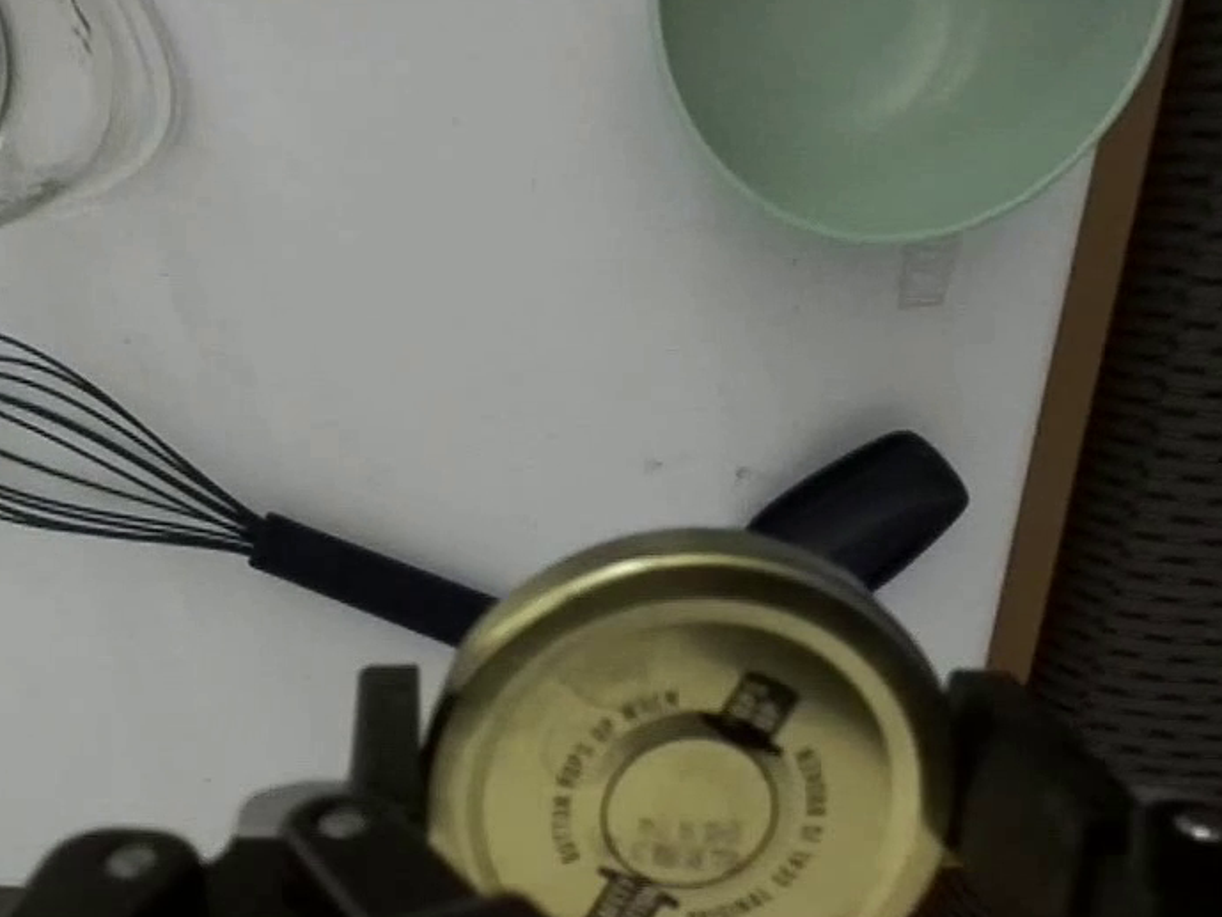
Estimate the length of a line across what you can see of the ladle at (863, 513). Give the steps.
Physical size ≈ 4.6 cm
Endpoints: (826, 467), (905, 567)
Size in pixels = √((905 - 826)² + (567 - 467)²) = 127 px
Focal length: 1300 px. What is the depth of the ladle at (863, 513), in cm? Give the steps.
Distance from the camera = focal length · physical size / size in pixels = 1300 · 4.6 / 127 = 47.1 cm
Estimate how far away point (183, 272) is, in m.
0.461
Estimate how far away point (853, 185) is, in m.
0.427
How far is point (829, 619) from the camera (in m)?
0.159
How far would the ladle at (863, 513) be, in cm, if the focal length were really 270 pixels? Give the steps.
Distance from the camera = focal length · physical size / size in pixels = 270 · 4.6 / 127 = 9.8 cm
